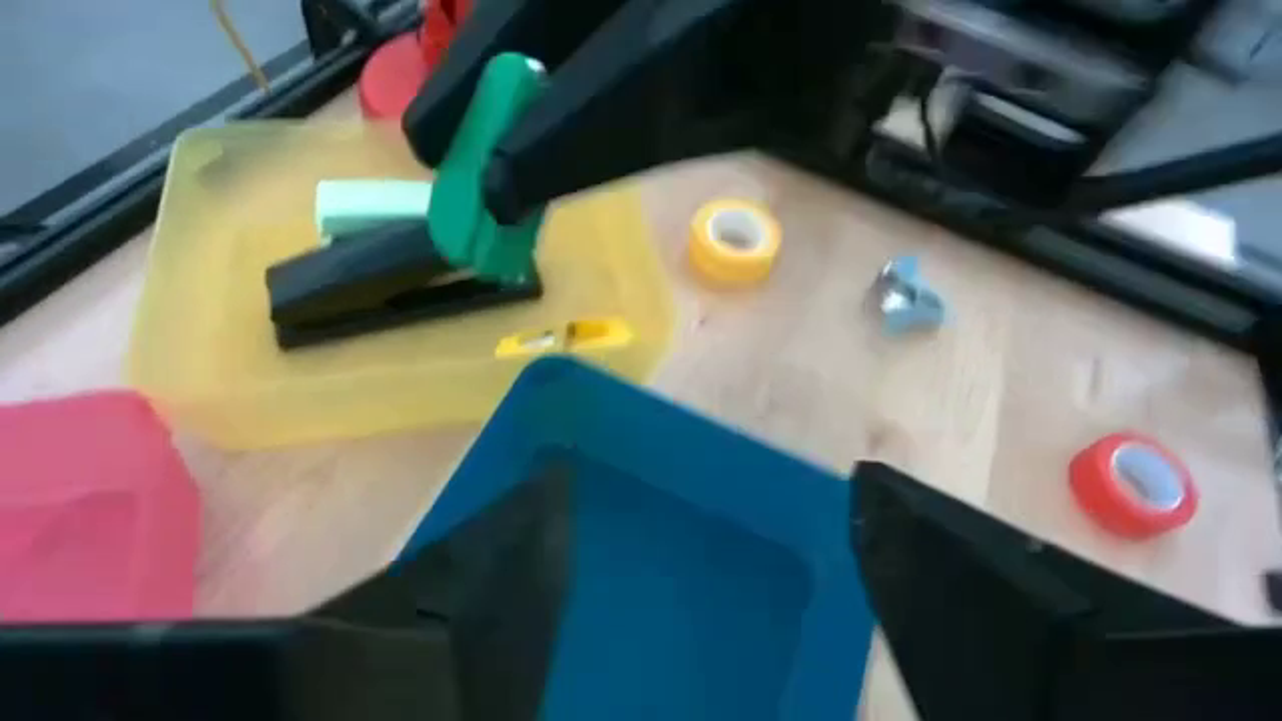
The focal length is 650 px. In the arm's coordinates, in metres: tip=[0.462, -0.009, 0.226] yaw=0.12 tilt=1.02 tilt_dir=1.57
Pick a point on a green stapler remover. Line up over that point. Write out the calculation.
Green stapler remover: at (481, 191)
Where the gripper would land: (575, 717)
Error right in the image: about -0.044 m
Error up in the image: about 0.046 m
Image right, in the arm's axes = (cos(yaw), sin(yaw)) = (cos(0.12), sin(0.12)) = (0.993, 0.120)
Image up, in the arm's axes = (-sin(yaw), cos(yaw)) = (-0.120, 0.993)
Move = error right * image right + error up * image up = -0.044 * (0.993, 0.120) + 0.046 * (-0.120, 0.993) = (-0.049, 0.040) m
Target = tip + move = (0.462, -0.009) + (-0.049, 0.040) = (0.413, 0.031) m
Length of the move = sqrt((-0.049)^2 + 0.040^2) = 0.063 m
Lined up before the move (within 0.02 m)? 0.063 >= 0.02, so no
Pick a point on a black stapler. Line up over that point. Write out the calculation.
Black stapler: at (381, 291)
Where the gripper would land: (575, 717)
Error right in the image: about -0.125 m
Error up in the image: about 0.200 m
Image right, in the arm's axes = (cos(yaw), sin(yaw)) = (cos(0.12), sin(0.12)) = (0.993, 0.120)
Image up, in the arm's axes = (-sin(yaw), cos(yaw)) = (-0.120, 0.993)
Move = error right * image right + error up * image up = -0.125 * (0.993, 0.120) + 0.200 * (-0.120, 0.993) = (-0.148, 0.184) m
Target = tip + move = (0.462, -0.009) + (-0.148, 0.184) = (0.314, 0.175) m
Length of the move = sqrt((-0.148)^2 + 0.184^2) = 0.236 m
Lined up before the move (within 0.02 m)? 0.236 >= 0.02, so no
